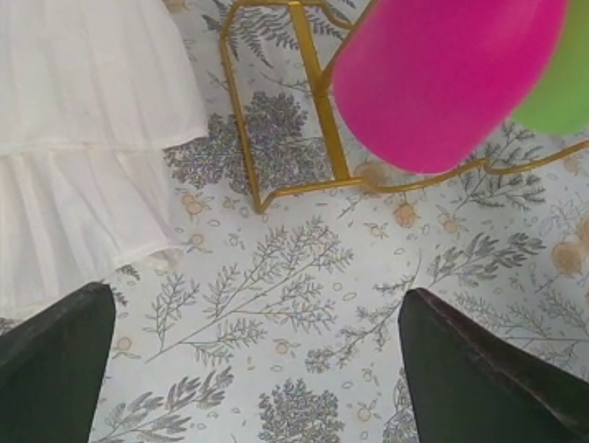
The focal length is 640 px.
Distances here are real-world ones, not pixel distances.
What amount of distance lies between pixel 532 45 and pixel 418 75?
45mm

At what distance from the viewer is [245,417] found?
0.424m

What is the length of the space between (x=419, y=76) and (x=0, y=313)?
28.8 centimetres

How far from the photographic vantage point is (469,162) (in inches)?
19.98

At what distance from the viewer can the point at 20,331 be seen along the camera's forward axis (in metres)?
0.110

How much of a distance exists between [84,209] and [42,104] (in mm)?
77

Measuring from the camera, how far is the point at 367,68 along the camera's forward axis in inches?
11.49

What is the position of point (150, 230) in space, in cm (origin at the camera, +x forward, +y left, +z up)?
(38.8, 8.8, -0.5)

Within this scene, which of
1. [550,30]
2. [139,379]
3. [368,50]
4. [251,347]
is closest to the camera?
[550,30]

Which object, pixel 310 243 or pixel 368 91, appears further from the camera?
pixel 310 243

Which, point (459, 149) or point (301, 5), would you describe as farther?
point (301, 5)

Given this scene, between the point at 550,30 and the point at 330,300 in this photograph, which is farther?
the point at 330,300

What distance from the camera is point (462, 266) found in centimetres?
50.5

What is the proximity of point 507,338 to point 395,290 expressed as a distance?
0.096 metres

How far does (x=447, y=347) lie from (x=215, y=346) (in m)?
0.337

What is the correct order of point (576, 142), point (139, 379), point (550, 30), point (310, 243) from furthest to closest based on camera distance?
point (576, 142), point (310, 243), point (139, 379), point (550, 30)

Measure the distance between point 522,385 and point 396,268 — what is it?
1.323 feet

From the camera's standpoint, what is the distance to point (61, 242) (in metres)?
0.389

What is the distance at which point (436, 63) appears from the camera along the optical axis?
0.263m

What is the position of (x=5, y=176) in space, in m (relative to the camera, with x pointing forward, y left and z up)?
(0.394, 0.182, 0.029)

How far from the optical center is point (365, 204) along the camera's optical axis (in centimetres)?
50.1

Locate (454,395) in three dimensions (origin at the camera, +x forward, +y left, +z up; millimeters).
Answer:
(108, -27, -29)

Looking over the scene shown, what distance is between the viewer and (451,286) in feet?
1.630
